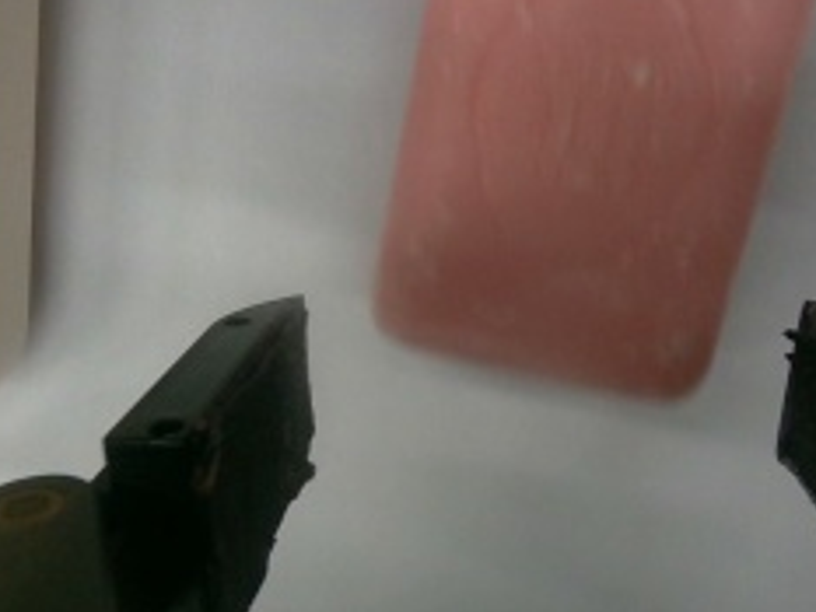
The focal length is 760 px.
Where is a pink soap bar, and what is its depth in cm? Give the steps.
Pixel: (618, 8)
Edge pixels: (414, 90), (765, 152)
Apparent size = √((765 − 414)² + (152 − 90)²) = 356 px
Physical size ≈ 5.0 cm
Depth = focal length × physical size ÷ apparent size = 760 × 5.0 ÷ 356 = 10.7 cm
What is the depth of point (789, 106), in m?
0.127
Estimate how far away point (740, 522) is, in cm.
14.4
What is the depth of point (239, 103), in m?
0.137
